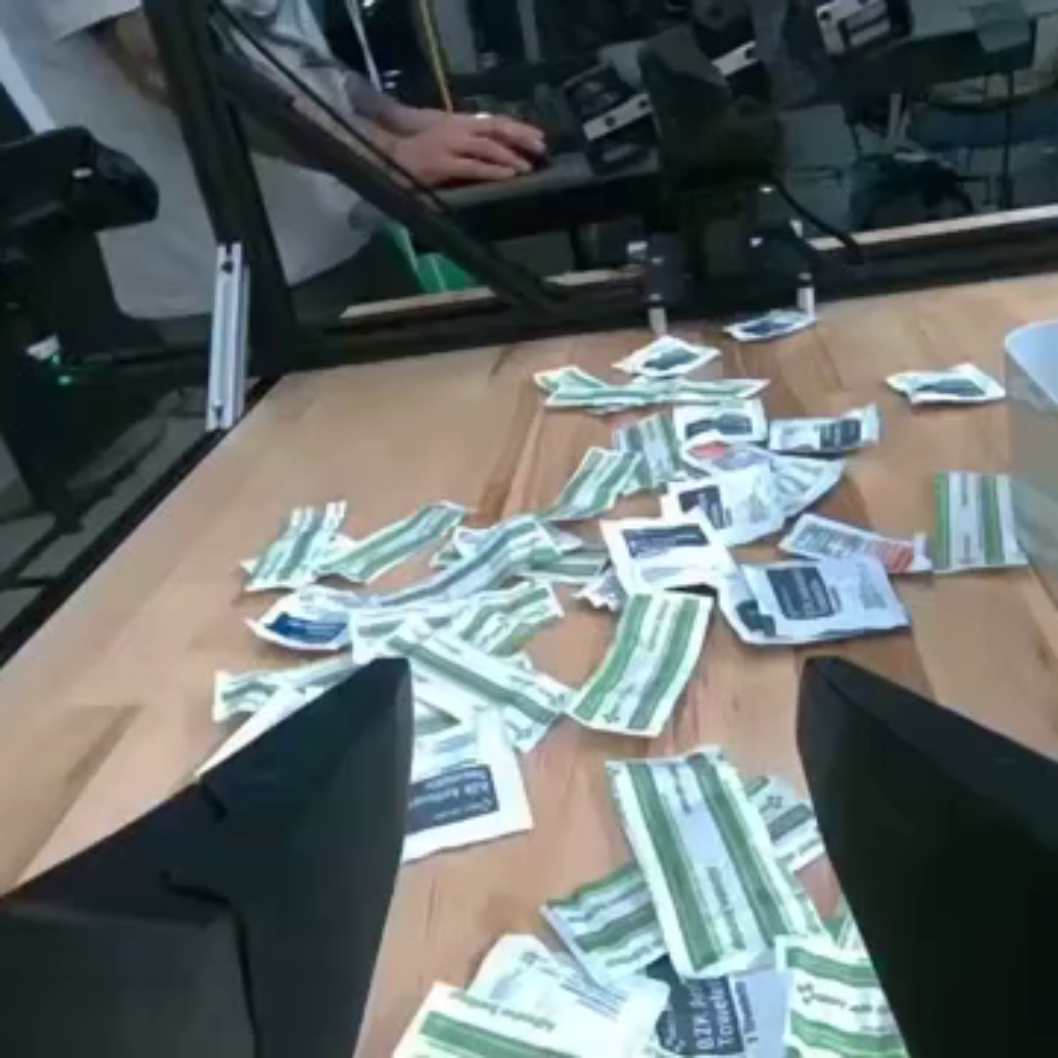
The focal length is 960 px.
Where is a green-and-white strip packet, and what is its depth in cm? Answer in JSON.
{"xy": [624, 700], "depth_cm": 33.6}
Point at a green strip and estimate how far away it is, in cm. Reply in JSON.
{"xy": [665, 839], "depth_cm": 28.0}
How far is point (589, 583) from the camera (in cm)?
40.7
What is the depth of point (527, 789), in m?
0.309
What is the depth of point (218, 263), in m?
0.712
